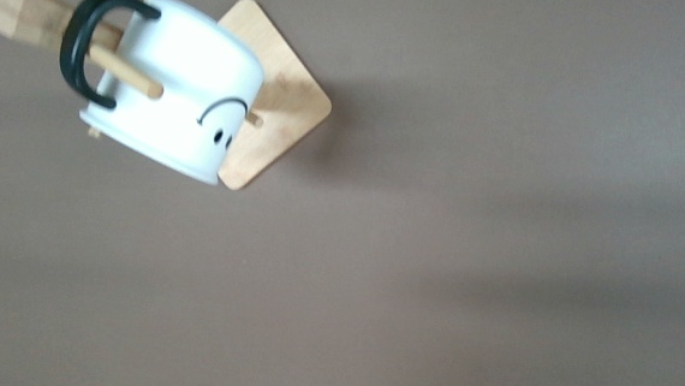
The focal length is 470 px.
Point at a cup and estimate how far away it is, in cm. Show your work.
Position in the image: (210, 75)
Endpoints: (124, 143), (187, 4)
Size in pixels = √((187 - 124)² + (143 - 4)²) = 153 px
Actual size ≈ 9.0 cm
Distance from the camera = focal length × actual size / size in pixels = 470 × 9.0 / 153 = 27.6 cm
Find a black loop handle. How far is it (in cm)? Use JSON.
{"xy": [90, 11], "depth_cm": 23.9}
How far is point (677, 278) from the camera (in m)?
0.52
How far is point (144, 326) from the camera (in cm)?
63.6
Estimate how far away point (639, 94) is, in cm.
48.9
